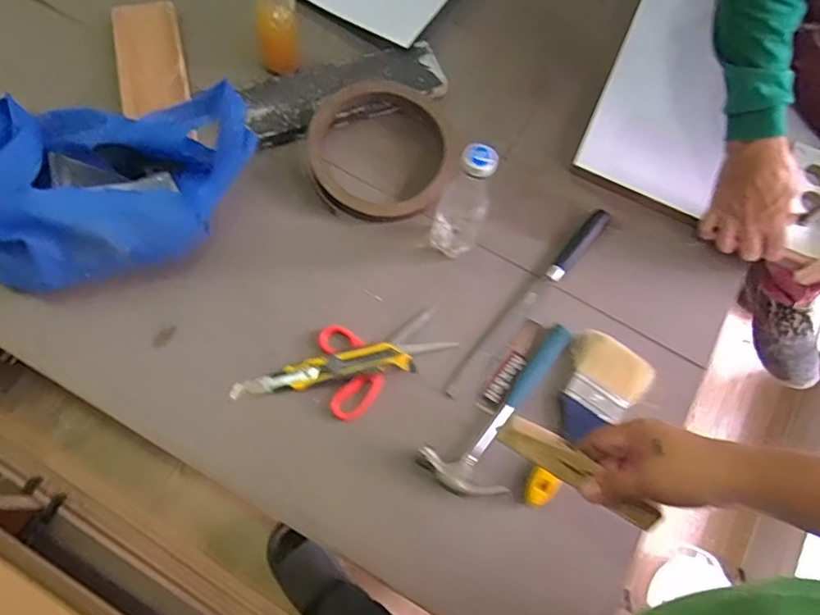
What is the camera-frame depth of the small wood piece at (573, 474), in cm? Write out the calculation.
Edges: (504, 424), (661, 519)
Physical span across the view ≈ 16.4 cm
Apparent span = sqrt((661 - 504)^2 + (519 - 424)^2) = 184 px
Focal length ≈ 560 px
Depth = focal length * physical span / apparent span = 560 * 16.4 / 184 = 49.9 cm
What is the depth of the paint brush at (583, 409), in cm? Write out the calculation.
Edges: (598, 330), (539, 506)
Physical span across the view ≈ 22.5 cm
Apparent span = sqrt((598 - 539)^2 + (506 - 330)^2) = 186 px
Depth = focal length * physical span / apparent span = 560 * 22.5 / 186 = 67.7 cm
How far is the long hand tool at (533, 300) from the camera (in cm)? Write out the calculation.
Edges: (602, 210), (449, 397)
Physical span across the view ≈ 31.4 cm
Apparent span = sqrt((602 - 449)^2 + (397 - 210)^2) = 242 px
Depth = focal length * physical span / apparent span = 560 * 31.4 / 242 = 72.7 cm
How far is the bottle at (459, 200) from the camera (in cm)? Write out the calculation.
Edges: (489, 145), (442, 254)
Physical span across the view ≈ 14.3 cm
Apparent span = sqrt((489 - 442)^2 + (254 - 145)^2) = 119 px
Depth = focal length * physical span / apparent span = 560 * 14.3 / 119 = 67.3 cm
